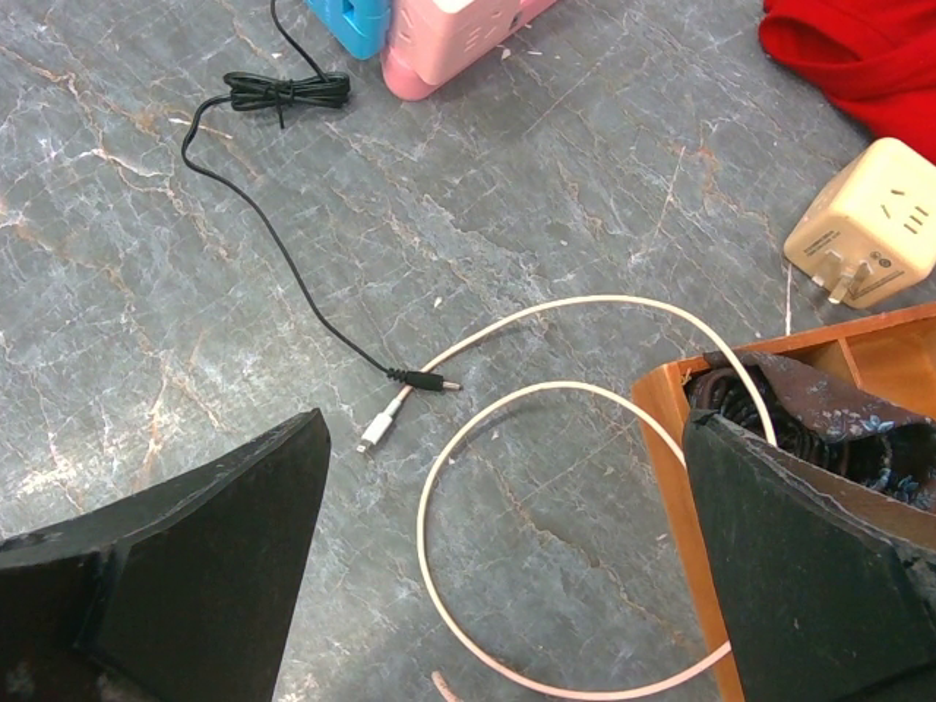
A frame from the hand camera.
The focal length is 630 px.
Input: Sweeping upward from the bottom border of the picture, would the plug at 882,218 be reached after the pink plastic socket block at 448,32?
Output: No
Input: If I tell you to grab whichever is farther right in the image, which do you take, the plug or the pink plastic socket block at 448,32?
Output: The plug
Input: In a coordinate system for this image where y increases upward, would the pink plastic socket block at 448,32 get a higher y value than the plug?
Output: Yes
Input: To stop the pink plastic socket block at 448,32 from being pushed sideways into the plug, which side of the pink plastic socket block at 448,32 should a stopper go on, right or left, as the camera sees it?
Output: Right
